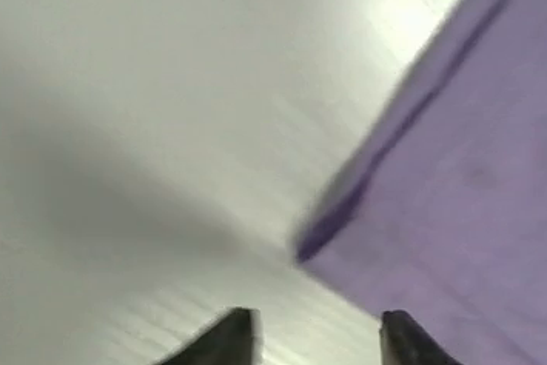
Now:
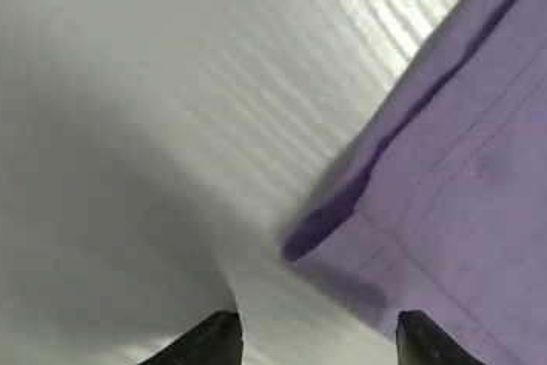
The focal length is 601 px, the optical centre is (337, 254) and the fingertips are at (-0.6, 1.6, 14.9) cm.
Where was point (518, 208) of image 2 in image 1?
[506, 206]
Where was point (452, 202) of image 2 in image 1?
[445, 206]
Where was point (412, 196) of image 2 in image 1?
[407, 202]
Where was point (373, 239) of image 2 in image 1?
[375, 241]
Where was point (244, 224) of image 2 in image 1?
[258, 232]
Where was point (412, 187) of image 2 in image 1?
[406, 194]
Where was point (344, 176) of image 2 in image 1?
[347, 187]
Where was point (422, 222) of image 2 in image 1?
[419, 225]
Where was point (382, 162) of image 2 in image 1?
[379, 173]
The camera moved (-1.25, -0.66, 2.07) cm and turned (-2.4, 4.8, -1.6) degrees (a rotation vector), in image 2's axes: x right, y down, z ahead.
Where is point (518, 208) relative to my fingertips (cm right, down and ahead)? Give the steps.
Match in image 1: (506, 206)
Lens distortion: small
With the camera's turn undone = (506, 206) rotated by (2.4, -4.8, 1.6) degrees = (455, 186)
Parallax in x = 455 − 518 = -63 px
Pixels from centre = 455 − 337 = 118 px
Depth = (focal length × move right − pixels from centre × move ahead) / parallax = (601 × (-1.25) − 118 × 2.07) / (-63) = (-751.25 − 244.26) / (-63) = -995.51 / (-63) = 15.8 cm
Right of the camera = (x − centre x) × depth / focal length = (518 − 337) × 15.8 / 601 = 4.8 cm
Down from the camera = (y − centre y) × depth / focal length = (208 − 254) × 15.8 / 601 = -1.2 cm
From the fingertips = (right, down, depth) − fingertips = (4.8, -1.2, 15.8) − (-0.6, 1.6, 14.9) = (5.4, -2.8, 0.9) cm
Is that point where the fingertips would close? no
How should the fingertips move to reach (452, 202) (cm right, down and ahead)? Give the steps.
Match in image 1: (445, 206)
Lens distortion: small
With the camera's turn undone = (445, 206) rotated by (2.4, -4.8, 1.6) degrees = (396, 184)
Parallax in x = 396 − 452 = -56 px
Pixels from centre = 396 − 337 = 59 px
Depth = (focal length × move right − pixels from centre × move ahead) / parallax = (601 × (-1.25) − 59 × 2.07) / (-56) = (-751.25 − 122.13) / (-56) = -873.38 / (-56) = 15.6 cm
Right of the camera = (x − centre x) × depth / focal length = (452 − 337) × 15.6 / 601 = 3.0 cm
Down from the camera = (y − centre y) × depth / focal length = (202 − 254) × 15.6 / 601 = -1.3 cm
From the fingertips = (right, down, depth) − fingertips = (3.0, -1.3, 15.6) − (-0.6, 1.6, 14.9) = (3.6, -2.9, 0.7) cm
Is that point where the fingertips would close? no
